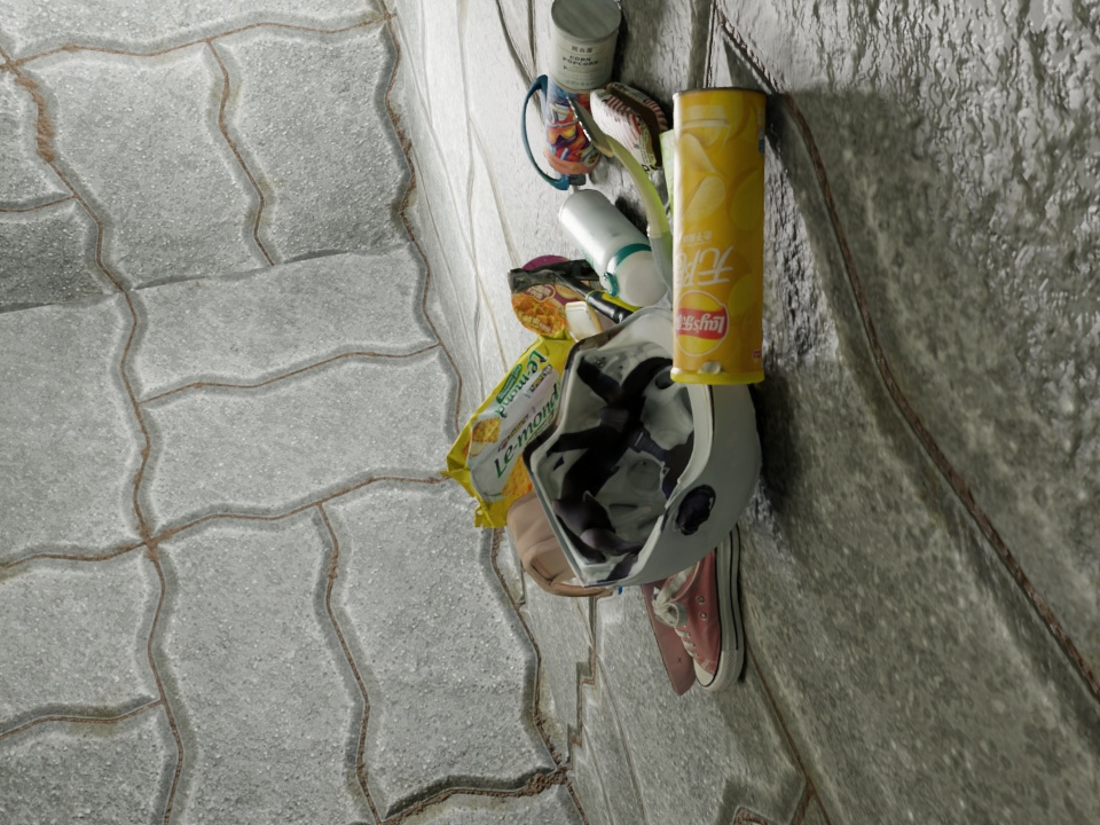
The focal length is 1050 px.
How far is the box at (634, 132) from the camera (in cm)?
103.2
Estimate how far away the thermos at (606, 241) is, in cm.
114.7
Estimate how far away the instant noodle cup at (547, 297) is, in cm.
148.4
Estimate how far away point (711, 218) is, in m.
0.749
